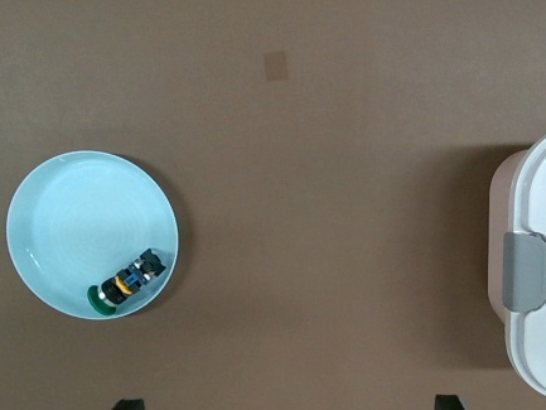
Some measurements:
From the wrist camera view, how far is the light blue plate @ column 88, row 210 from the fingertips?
About 0.450 metres from the light blue plate @ column 88, row 210.
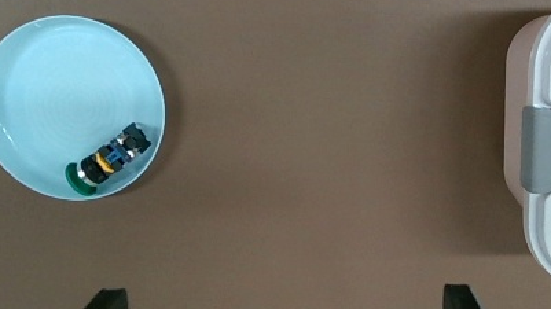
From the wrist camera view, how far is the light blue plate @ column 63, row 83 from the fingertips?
About 0.449 metres from the light blue plate @ column 63, row 83.
